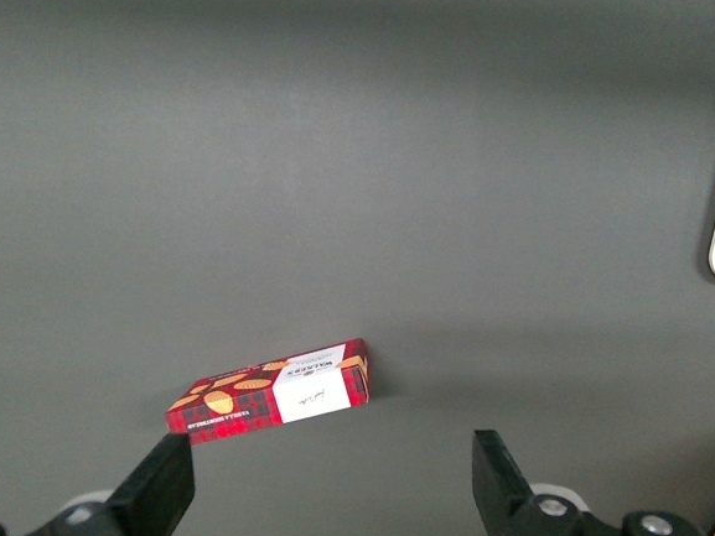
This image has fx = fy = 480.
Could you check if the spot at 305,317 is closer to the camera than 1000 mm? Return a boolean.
True

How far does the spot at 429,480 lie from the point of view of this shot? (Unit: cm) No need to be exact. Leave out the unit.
58

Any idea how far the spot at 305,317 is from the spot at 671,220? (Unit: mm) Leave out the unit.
423

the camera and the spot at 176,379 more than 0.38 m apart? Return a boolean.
True

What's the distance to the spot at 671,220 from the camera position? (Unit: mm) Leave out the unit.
525

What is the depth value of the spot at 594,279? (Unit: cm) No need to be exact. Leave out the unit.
54

